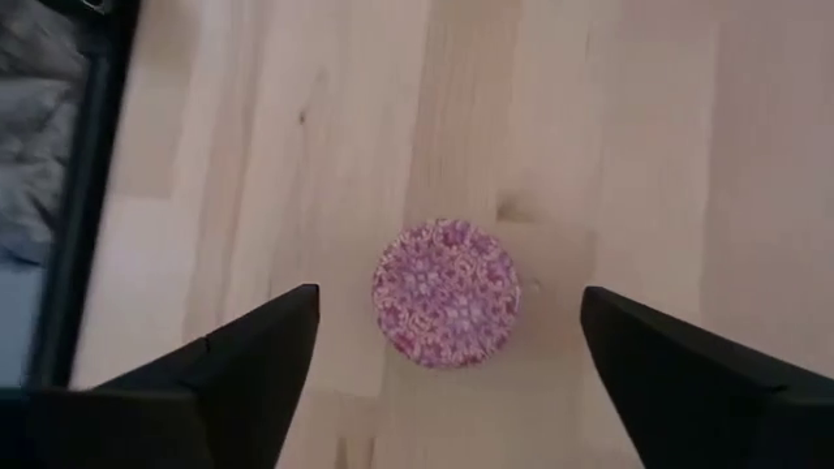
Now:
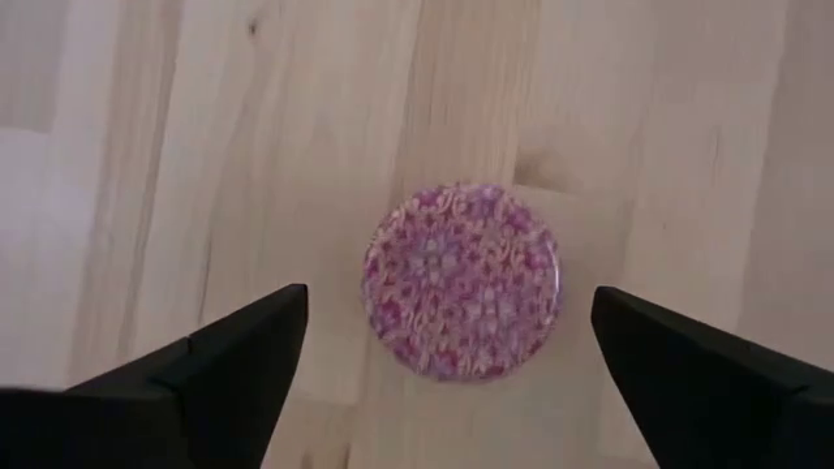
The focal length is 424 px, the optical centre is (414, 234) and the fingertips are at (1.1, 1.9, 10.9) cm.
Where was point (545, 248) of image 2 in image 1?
[503, 265]
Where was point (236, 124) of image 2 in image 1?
[290, 187]
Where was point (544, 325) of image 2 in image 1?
[505, 323]
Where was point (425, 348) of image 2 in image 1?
[417, 342]
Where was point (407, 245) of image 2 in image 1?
[402, 266]
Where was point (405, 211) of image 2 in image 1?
[400, 241]
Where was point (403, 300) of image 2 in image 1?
[401, 306]
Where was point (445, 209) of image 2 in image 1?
[427, 238]
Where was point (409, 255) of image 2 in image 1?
[404, 273]
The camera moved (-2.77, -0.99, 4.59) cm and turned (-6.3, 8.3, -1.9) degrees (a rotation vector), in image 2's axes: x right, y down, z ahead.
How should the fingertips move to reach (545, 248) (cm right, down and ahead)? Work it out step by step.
Match in image 1: (503, 265)
Lens distortion: small
Without the rotation = (503, 265) rotated by (6.3, -8.3, 1.9) degrees = (440, 220)
Parallax in x = 440 − 545 = -105 px
Pixels from centre = 440 − 414 = 26 px
Depth = (focal length × move right − pixels from centre × move ahead) ÷ parallax = (424 × (-2.77) − 26 × 4.59) ÷ (-105) = (-1174.48 − 119.34) ÷ (-105) = -1293.82 ÷ (-105) = 12.3 cm
Right of the camera = (x − centre x) × depth ÷ focal length = (545 − 414) × 12.3 ÷ 424 = 3.8 cm
Down from the camera = (y − centre y) × depth ÷ focal length = (248 − 234) × 12.3 ÷ 424 = 0.4 cm
Offset = (right, down, depth) − fingertips = (3.8, 0.4, 12.3) − (1.1, 1.9, 10.9) = (2.7, -1.5, 1.4) cm
Would the fingertips close on that exact spot? no
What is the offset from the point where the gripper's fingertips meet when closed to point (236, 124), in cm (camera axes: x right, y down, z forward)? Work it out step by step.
Match in image 1: (290, 187)
Lens distortion: small
Without the rotation = (290, 187) rotated by (6.3, -8.3, 1.9) degrees = (219, 129)
Parallax in x = 219 − 236 = -17 px
Pixels from centre = 219 − 414 = -195 px
Depth = (focal length × move right − pixels from centre × move ahead) ÷ parallax = (424 × (-2.77) − (-195) × 4.59) ÷ (-17) = (-1174.48 − (-895.05)) ÷ (-17) = -279.43 ÷ (-17) = 16.4 cm
Right of the camera = (x − centre x) × depth ÷ focal length = (236 − 414) × 16.4 ÷ 424 = -6.9 cm
Down from the camera = (y − centre y) × depth ÷ focal length = (124 − 234) × 16.4 ÷ 424 = -4.3 cm
Offset = (right, down, depth) − fingertips = (-6.9, -4.3, 16.4) − (1.1, 1.9, 10.9) = (-8.0, -6.2, 5.5) cm
Would the fingertips close on that exact spot? no
